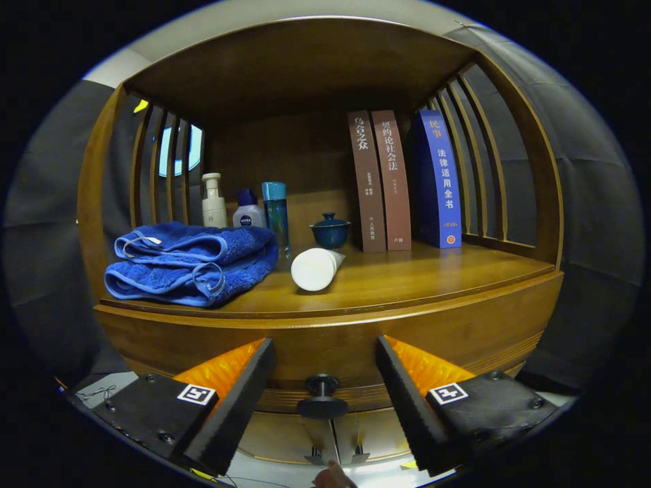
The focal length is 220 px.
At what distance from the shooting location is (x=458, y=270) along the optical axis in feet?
0.641

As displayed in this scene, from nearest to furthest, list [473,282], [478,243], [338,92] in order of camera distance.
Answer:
[473,282], [478,243], [338,92]

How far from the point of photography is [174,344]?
129 mm

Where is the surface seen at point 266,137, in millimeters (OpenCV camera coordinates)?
(-141, -294, 460)

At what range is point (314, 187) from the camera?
1.565 feet

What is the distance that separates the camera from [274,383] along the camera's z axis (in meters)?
0.130

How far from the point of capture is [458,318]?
127mm

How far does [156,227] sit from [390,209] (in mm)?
338

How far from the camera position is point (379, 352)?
12.1cm

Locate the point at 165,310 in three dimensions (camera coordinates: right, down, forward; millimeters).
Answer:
(-138, 63, 147)

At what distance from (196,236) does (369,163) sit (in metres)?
0.264

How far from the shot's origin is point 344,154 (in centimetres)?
46.5

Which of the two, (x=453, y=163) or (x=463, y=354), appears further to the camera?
(x=453, y=163)

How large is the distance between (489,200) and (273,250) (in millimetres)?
346

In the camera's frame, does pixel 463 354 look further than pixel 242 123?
No

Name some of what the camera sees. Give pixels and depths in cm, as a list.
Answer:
- white tube (316,268): 18.2 cm
- blue cap (247,195): 37.8 cm
- folded blue towel (189,261): 16.8 cm
- tabletop (430,274): 19.7 cm
- tall teal bottle (277,213): 35.4 cm
- small dark blue lidded cup (329,230): 37.0 cm

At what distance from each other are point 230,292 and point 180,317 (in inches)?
2.02

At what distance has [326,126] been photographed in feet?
1.495
